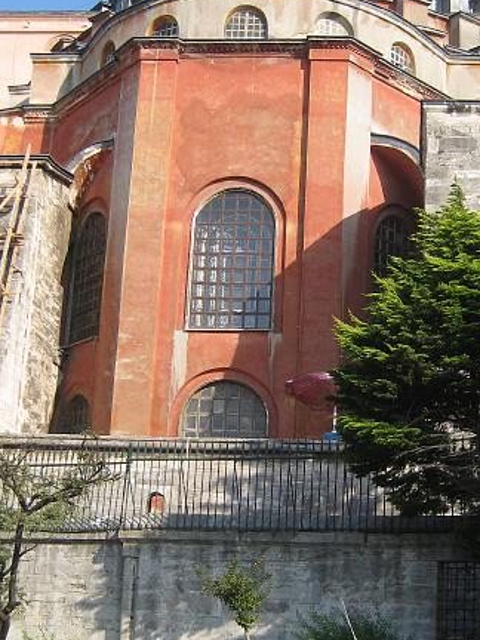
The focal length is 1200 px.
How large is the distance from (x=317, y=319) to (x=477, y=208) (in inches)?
154

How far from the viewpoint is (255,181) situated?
25669 mm

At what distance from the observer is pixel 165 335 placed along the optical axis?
81.3ft

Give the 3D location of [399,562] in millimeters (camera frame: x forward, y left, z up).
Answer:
(15387, -2068, -3147)

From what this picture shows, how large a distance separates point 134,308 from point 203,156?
3785 mm

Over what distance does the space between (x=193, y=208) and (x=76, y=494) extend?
35.5 feet

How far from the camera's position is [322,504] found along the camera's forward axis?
1618 cm

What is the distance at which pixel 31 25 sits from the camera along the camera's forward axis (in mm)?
46752

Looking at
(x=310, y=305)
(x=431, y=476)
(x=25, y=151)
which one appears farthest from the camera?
(x=25, y=151)

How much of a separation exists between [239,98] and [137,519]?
12.4m

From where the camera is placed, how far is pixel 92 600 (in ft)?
52.8

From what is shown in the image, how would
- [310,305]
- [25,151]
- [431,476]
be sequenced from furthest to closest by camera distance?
[25,151]
[310,305]
[431,476]

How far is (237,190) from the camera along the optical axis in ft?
84.5

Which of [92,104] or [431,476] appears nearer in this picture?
[431,476]

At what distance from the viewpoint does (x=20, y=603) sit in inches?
625

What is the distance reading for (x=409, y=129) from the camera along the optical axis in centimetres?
2745

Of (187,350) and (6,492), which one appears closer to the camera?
(6,492)

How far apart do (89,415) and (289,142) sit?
23.6ft

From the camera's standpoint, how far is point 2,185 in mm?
26721

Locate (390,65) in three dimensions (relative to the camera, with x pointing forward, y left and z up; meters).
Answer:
(27.26, -3.43, 5.79)

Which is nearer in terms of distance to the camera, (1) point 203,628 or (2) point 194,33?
(1) point 203,628

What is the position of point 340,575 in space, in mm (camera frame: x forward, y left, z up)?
(15451, -1301, -3328)

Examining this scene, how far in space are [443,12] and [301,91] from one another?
13534 millimetres
